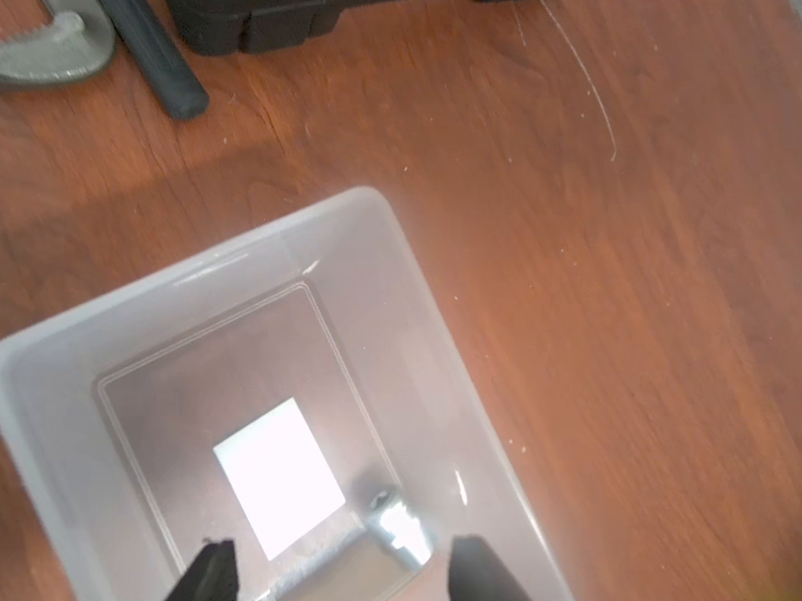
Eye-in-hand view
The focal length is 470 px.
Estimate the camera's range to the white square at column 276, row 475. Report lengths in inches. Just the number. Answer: 7.4
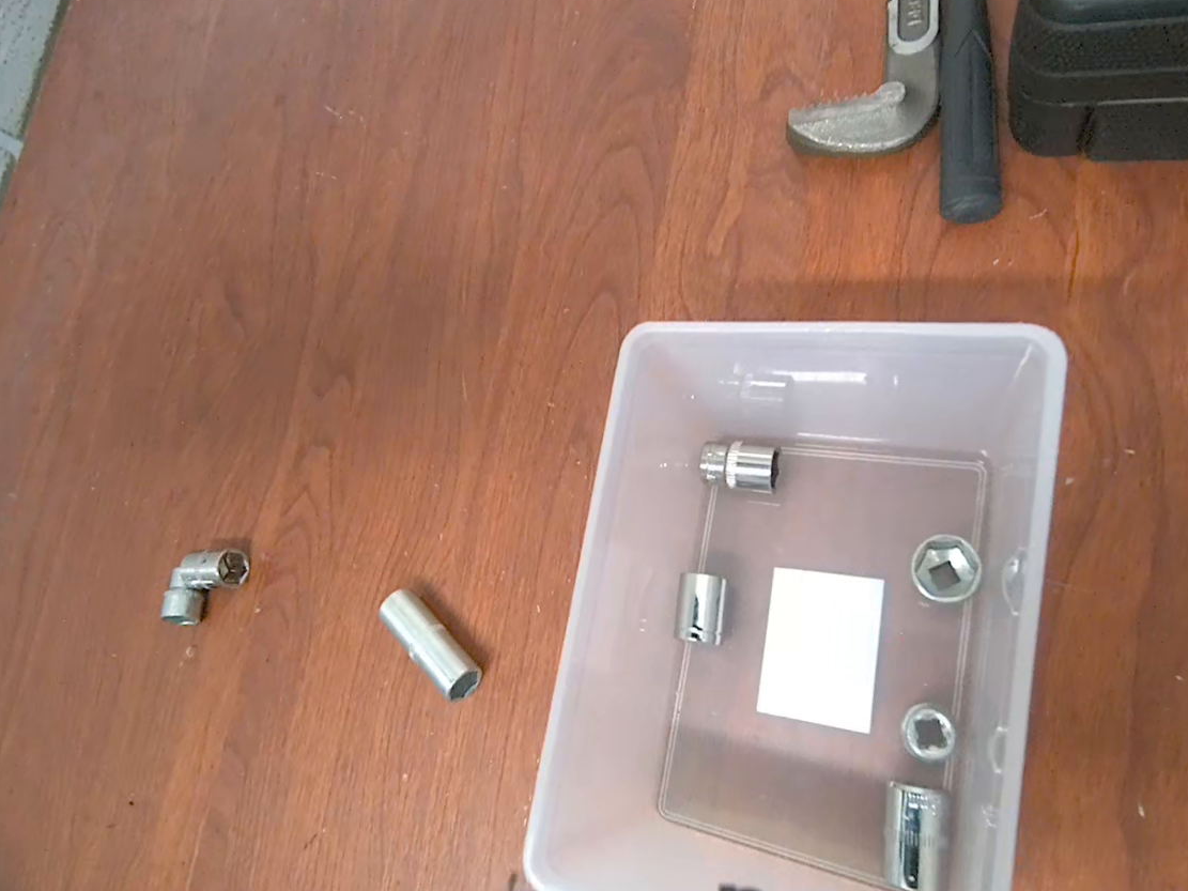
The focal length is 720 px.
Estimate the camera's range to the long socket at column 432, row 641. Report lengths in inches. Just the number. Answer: 11.0
